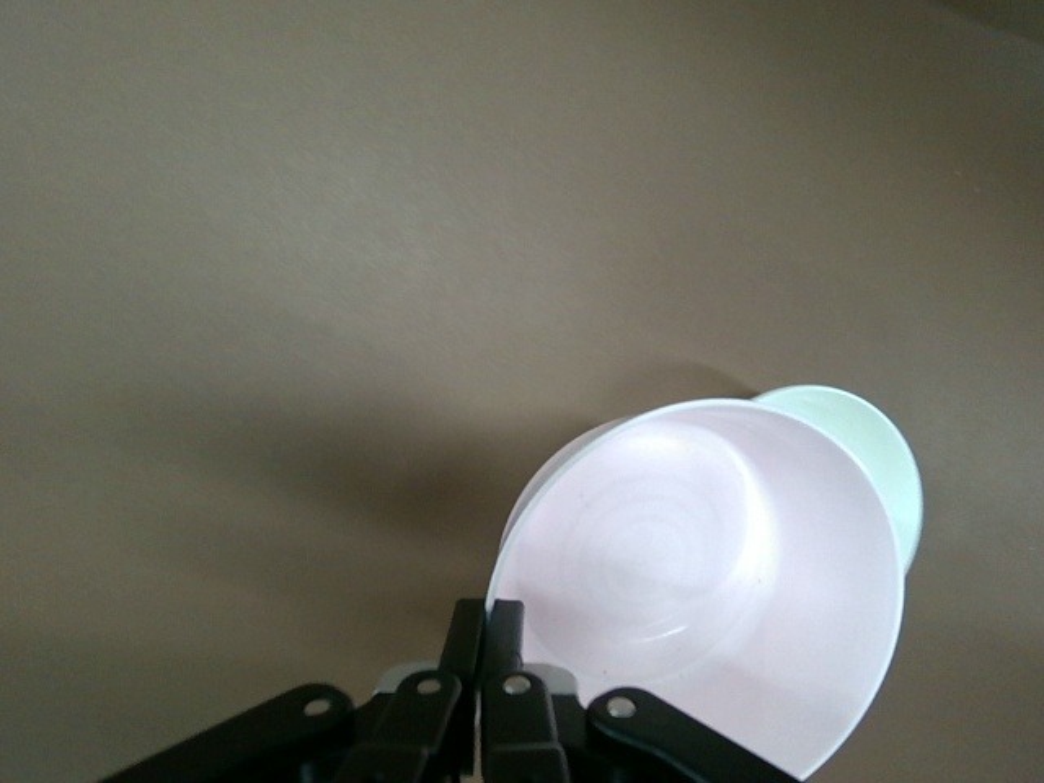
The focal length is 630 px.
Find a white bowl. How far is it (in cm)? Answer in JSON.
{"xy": [702, 558], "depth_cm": 20.3}
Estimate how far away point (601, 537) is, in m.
0.20
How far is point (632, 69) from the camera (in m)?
0.29
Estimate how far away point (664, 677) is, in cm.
20.0
